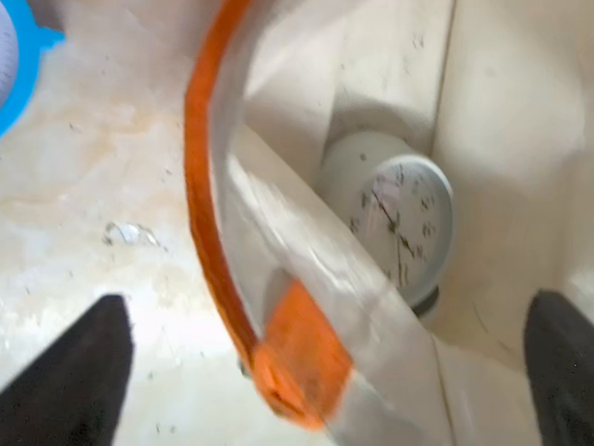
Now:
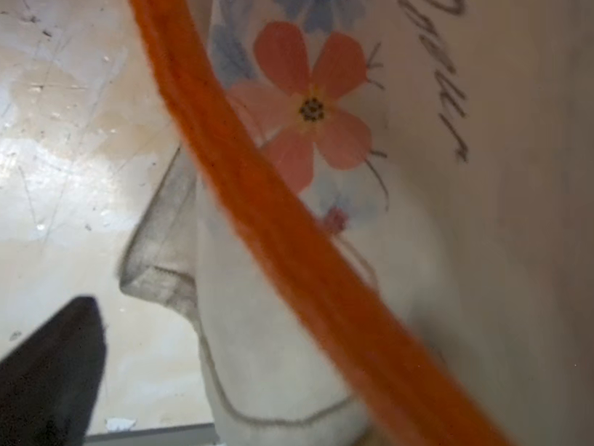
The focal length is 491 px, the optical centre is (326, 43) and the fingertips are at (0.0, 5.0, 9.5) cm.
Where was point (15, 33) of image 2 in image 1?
[151, 253]
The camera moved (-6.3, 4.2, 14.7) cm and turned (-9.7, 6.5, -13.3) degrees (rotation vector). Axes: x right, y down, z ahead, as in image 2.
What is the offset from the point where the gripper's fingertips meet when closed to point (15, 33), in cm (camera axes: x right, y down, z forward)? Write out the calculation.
Same point in image 1: (151, 253)
Lens distortion: small, but non-square pixels can throw off triangulation
Depth by eye: about 16.0 cm
Right of the camera = (x - centre x) * depth / focal length = (15 - 326) * 16.0 / 491 = -10.1 cm
Down from the camera = (y - centre y) * depth / focal length = (33 - 43) * 16.0 / 491 = -0.3 cm
Offset = (right, down, depth) - fingertips = (-10.1, -0.3, 16.0) - (0.0, 5.0, 9.5) = (-10.1, -5.3, 6.5) cm
Between the fingers? no
